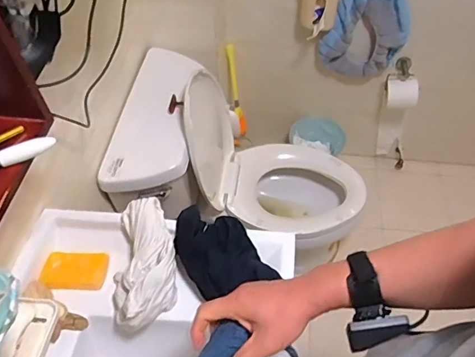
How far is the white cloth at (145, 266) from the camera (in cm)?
74.7
